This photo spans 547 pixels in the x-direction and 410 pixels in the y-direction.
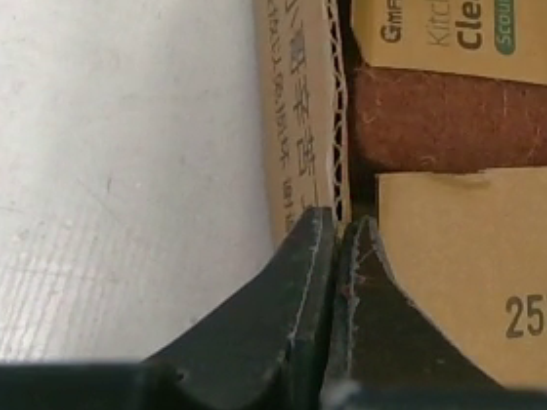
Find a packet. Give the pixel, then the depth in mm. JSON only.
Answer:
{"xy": [485, 2], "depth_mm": 245}

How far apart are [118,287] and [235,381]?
0.211 metres

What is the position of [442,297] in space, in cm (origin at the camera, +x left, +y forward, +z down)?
(-4.6, 20.5, 2.5)

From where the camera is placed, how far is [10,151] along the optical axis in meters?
0.280

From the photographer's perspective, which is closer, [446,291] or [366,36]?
[446,291]

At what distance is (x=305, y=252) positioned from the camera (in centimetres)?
11.9

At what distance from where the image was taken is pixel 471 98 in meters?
0.239

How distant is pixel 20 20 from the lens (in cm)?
28.9

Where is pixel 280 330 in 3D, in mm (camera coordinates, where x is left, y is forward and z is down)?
(-1, 90, 14)

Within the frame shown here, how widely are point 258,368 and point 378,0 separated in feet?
0.598

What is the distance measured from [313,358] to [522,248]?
14.4 cm

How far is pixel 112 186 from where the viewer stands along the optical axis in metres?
0.284

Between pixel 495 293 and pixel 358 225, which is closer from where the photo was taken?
pixel 358 225

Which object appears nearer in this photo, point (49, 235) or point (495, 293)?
point (495, 293)

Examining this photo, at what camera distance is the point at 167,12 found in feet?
0.982

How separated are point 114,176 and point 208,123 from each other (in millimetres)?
39

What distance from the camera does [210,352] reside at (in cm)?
8.4

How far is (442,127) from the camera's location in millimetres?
235
